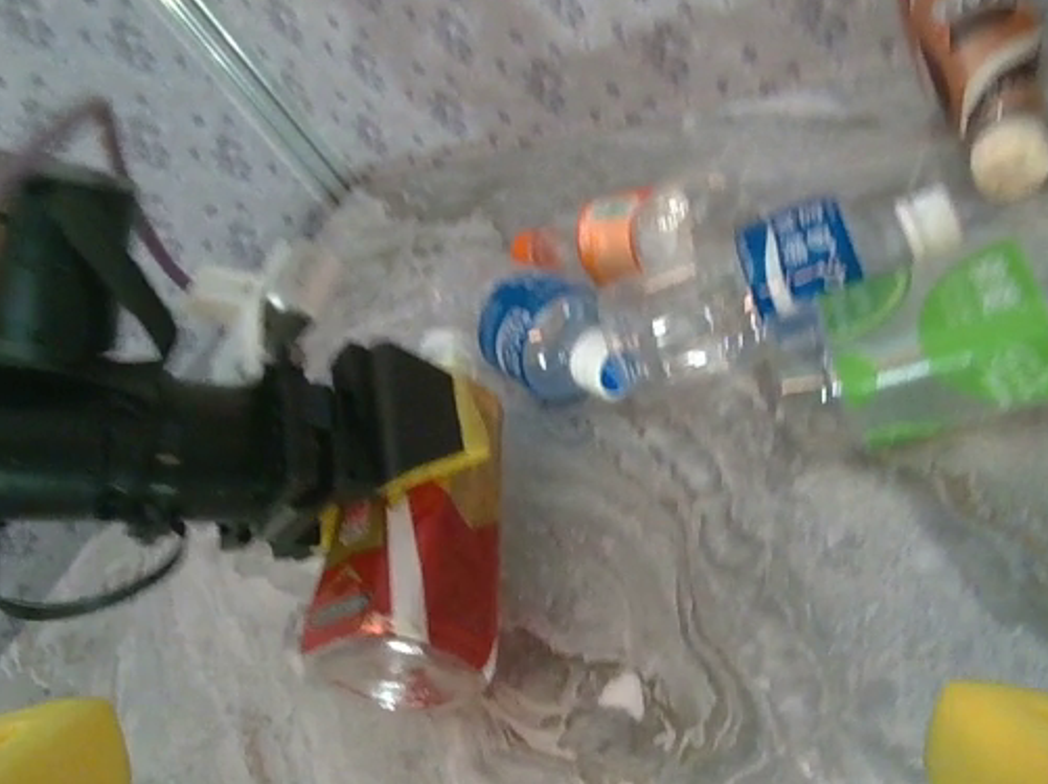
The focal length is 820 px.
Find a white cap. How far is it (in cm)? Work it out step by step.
Position in the image: (1013, 149)
Endpoints: (1012, 116), (1012, 199)
Size in pixels = 199 - 116 = 83 px
True size ≈ 3.7 cm
Depth = focal length × true size / size in pixels = 820 × 3.7 / 83 = 36.6 cm
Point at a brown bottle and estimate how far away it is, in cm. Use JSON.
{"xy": [971, 21], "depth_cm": 39.9}
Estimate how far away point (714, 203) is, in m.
0.470
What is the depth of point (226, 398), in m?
0.309
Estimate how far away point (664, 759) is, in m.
0.308
